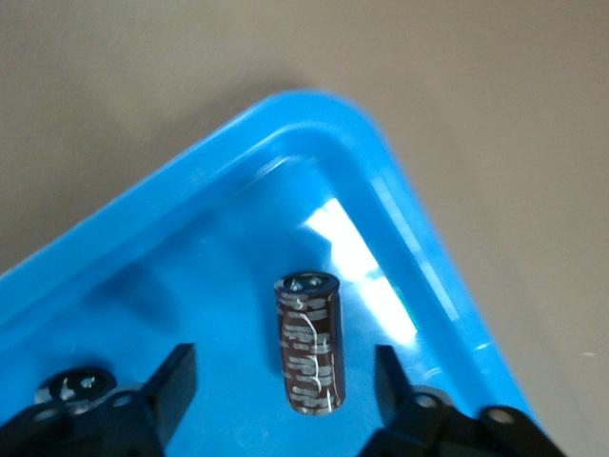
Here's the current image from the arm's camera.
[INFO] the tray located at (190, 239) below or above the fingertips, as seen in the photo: above
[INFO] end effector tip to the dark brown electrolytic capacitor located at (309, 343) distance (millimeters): 23
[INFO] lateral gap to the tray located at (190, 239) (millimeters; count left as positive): 41
